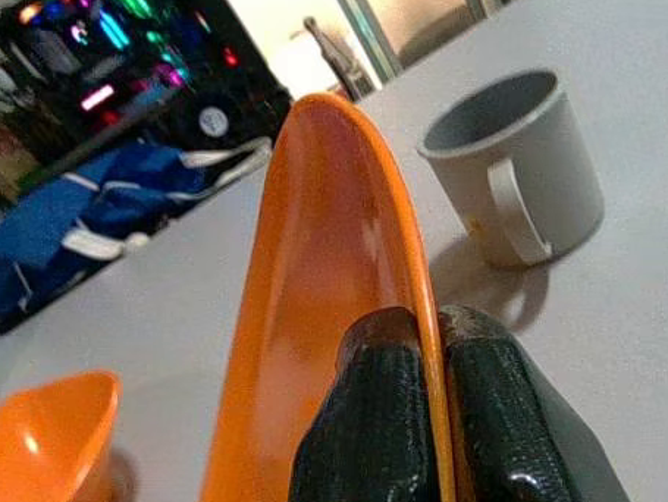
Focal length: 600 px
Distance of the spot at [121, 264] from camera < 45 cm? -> no
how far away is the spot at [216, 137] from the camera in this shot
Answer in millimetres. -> Close to 1061 mm.
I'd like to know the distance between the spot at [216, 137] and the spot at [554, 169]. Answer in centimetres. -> Approximately 85 cm.
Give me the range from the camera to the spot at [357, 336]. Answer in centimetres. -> Somewhere near 8 cm.
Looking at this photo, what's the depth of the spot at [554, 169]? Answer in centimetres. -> Around 28 cm.
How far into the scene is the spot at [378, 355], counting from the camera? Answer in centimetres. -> Its depth is about 7 cm.
